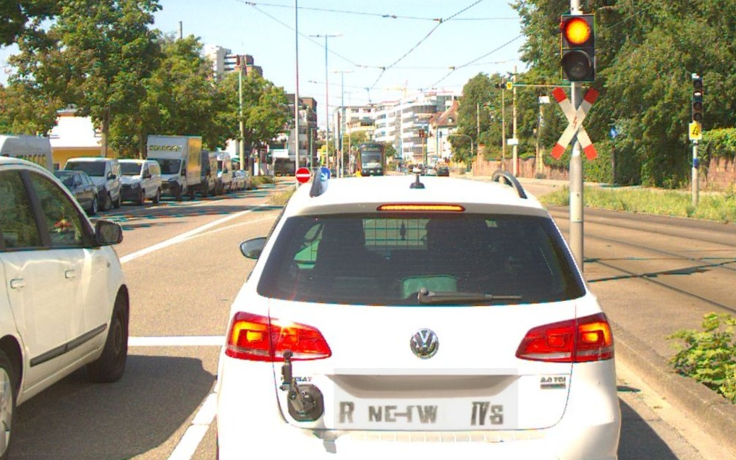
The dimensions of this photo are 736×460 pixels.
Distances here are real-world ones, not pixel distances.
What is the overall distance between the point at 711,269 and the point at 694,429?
8294 millimetres

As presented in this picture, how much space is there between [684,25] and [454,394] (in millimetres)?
48260

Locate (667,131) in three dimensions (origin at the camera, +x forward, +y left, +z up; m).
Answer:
(52.60, -13.60, 4.25)

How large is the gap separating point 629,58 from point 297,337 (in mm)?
49805

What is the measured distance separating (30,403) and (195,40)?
67765 millimetres

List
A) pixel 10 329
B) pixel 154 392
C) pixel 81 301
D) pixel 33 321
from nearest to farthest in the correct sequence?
pixel 10 329, pixel 33 321, pixel 81 301, pixel 154 392

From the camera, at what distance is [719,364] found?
7.68 meters

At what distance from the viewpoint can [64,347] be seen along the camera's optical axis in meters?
6.79

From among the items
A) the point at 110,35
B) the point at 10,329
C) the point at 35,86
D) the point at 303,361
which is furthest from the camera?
the point at 110,35

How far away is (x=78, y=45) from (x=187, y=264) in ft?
124

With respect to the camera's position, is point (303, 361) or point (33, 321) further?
point (33, 321)

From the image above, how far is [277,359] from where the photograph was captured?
4516 mm

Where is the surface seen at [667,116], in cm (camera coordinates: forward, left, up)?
(5175, -1340, 486)

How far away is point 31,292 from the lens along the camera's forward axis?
20.5 feet

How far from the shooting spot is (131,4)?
55157 millimetres

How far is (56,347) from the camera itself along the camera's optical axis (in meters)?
6.66

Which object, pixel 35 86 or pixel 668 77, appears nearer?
pixel 35 86

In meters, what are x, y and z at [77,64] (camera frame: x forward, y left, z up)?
(46.28, 11.50, 6.24)

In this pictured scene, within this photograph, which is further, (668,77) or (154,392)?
(668,77)

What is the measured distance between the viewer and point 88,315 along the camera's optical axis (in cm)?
736

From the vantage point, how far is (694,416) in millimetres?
7260

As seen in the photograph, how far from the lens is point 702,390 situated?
24.0ft

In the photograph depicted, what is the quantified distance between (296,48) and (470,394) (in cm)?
4497
